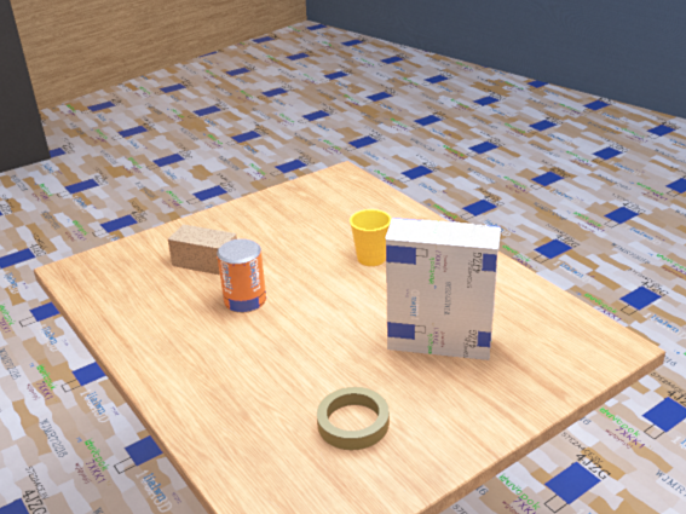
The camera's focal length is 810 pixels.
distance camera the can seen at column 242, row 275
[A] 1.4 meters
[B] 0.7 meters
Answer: A
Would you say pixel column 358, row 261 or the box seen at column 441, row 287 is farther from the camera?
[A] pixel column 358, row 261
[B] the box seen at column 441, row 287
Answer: A
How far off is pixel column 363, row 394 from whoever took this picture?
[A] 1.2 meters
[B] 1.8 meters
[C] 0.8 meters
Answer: A
